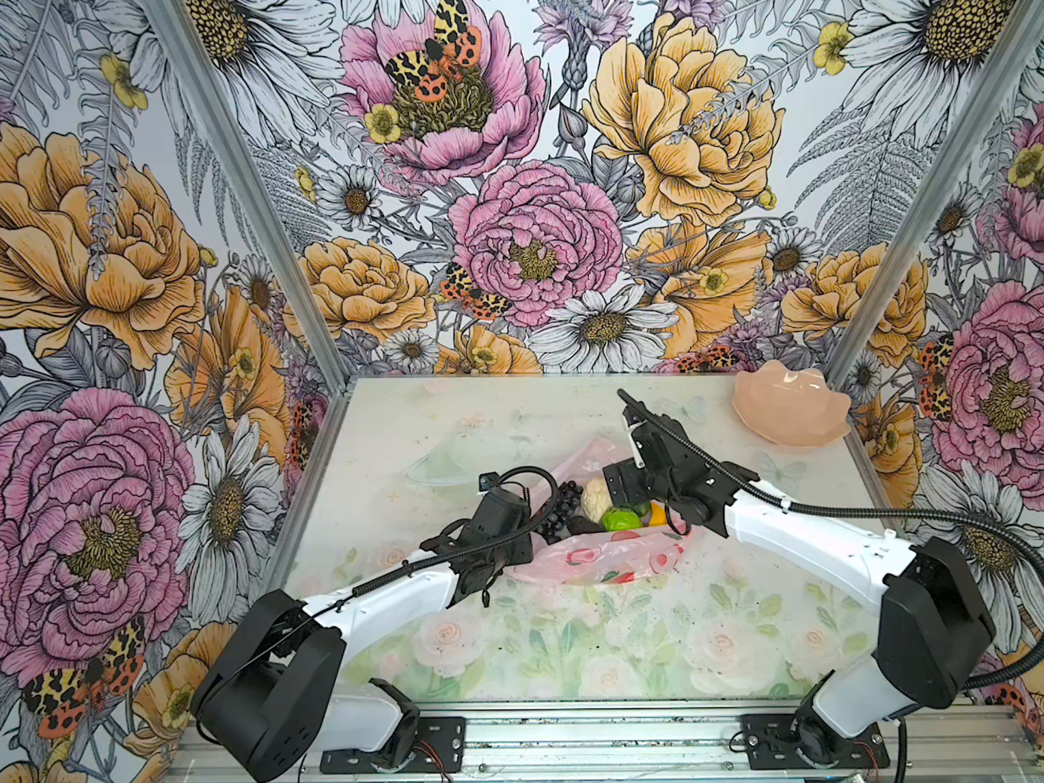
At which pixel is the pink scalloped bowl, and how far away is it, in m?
(790, 408), 1.138 m
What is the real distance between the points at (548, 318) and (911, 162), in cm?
72.2
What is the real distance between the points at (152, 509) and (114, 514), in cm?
5.7
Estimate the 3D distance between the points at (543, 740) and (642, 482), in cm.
41.0
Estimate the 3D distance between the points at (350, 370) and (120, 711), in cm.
78.5
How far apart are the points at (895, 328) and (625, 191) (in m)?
0.620
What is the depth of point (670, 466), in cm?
65.2
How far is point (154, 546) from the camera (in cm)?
71.2
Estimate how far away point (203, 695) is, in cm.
43.7
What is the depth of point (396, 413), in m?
1.177
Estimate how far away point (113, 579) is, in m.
0.649
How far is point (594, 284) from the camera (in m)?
1.087
